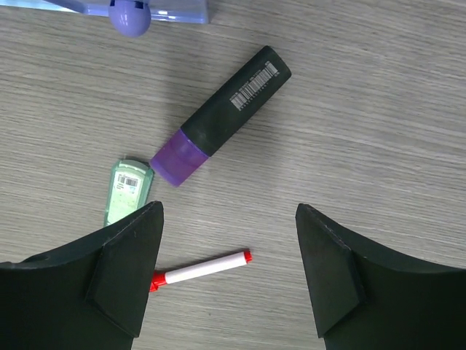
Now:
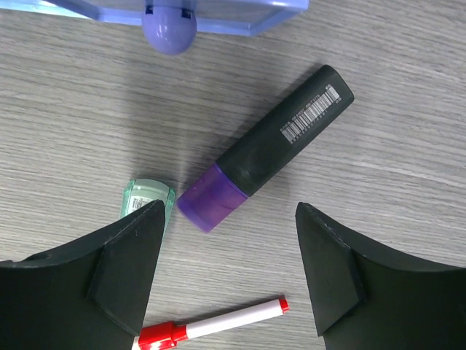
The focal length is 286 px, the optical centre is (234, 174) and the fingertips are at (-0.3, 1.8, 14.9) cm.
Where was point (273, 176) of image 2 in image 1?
[230, 139]
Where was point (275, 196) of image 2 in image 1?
[234, 159]
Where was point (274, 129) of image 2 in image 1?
[225, 99]
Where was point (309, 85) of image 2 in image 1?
[252, 62]
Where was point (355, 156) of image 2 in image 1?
[300, 123]
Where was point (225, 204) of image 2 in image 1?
[189, 162]
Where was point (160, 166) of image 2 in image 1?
[138, 133]
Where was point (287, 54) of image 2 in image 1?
[236, 37]
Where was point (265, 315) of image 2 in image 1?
[231, 265]
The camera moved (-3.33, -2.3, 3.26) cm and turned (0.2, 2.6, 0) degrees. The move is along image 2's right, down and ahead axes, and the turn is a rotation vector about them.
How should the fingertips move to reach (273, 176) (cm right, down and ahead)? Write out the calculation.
Match in image 1: (230, 139)
Lens distortion: small
With the camera's turn undone = (230, 139) rotated by (-0.2, -2.6, 0) degrees = (217, 140)
Parallax in x = 217 - 273 = -56 px
Pixels from centre = 217 - 234 = -17 px
Depth = (focal length * move right - pixels from centre * move ahead) / parallax = (286 * (-3.33) - (-17) * 3.26) / (-56) = (-952.38 - (-55.42)) / (-56) = -896.96 / (-56) = 16.0 cm
Right of the camera = (x - centre x) * depth / focal length = (273 - 234) * 16.0 / 286 = 2.2 cm
Down from the camera = (y - centre y) * depth / focal length = (176 - 174) * 16.0 / 286 = 0.1 cm
Offset = (right, down, depth) - fingertips = (2.2, 0.1, 16.0) - (-0.3, 1.8, 14.9) = (2.5, -1.7, 1.1) cm
Is that point where the fingertips would close? no
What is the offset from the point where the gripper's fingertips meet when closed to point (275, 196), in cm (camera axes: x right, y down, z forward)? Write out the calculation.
Match in image 1: (234, 159)
Lens distortion: small
With the camera's turn undone = (234, 159) rotated by (-0.2, -2.6, 0) degrees = (221, 160)
Parallax in x = 221 - 275 = -54 px
Pixels from centre = 221 - 234 = -13 px
Depth = (focal length * move right - pixels from centre * move ahead) / parallax = (286 * (-3.33) - (-13) * 3.26) / (-54) = (-952.38 - (-42.38)) / (-54) = -910 / (-54) = 16.9 cm
Right of the camera = (x - centre x) * depth / focal length = (275 - 234) * 16.9 / 286 = 2.4 cm
Down from the camera = (y - centre y) * depth / focal length = (196 - 174) * 16.9 / 286 = 1.3 cm
Offset = (right, down, depth) - fingertips = (2.4, 1.3, 16.9) - (-0.3, 1.8, 14.9) = (2.7, -0.5, 2.0) cm
Is that point where the fingertips would close? no
